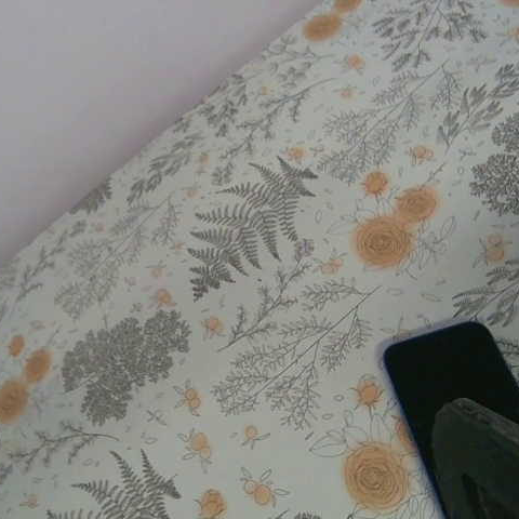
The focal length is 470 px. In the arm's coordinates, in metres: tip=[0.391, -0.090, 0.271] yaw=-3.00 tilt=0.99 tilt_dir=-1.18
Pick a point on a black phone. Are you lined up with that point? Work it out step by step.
Black phone: pixel (448, 367)
Going straight down, the gripper lands at: (356, 487)
Offset right in the picture ≈ 0.071 m
Offset up in the picture ≈ 0.070 m
Picture right, in the arm's axes = (cos(yaw), sin(yaw)) = (cos(-3.00), sin(-3.00)) = (-0.990, -0.141)
Picture up, in the arm's axes = (-sin(yaw), cos(yaw)) = (0.141, -0.990)
Move = offset right × picture right + offset up × picture up = 0.071 × (-0.990, -0.141) + 0.070 × (0.141, -0.990) = (-0.060, -0.079) m
Target = tip + move = (0.391, -0.090) + (-0.060, -0.079) = (0.331, -0.169) m
Distance to move = √((-0.060)² + (-0.079)²) = 0.099 m
Lined up (within 0.02 m)? 0.099 ≥ 0.02, so no
